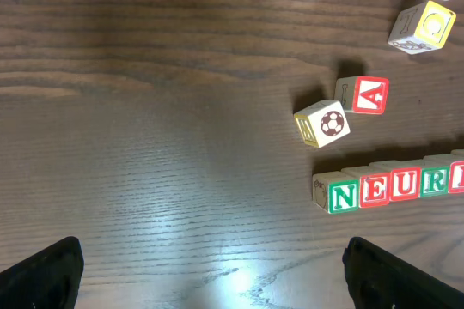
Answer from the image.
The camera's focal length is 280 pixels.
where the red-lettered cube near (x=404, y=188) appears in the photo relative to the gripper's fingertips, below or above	above
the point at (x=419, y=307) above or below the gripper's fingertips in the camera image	below
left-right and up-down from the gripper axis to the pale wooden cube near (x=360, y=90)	right 12.5 cm; up 1.9 cm
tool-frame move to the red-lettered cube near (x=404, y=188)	right 17.5 cm; down 6.4 cm; forward 14.0 cm
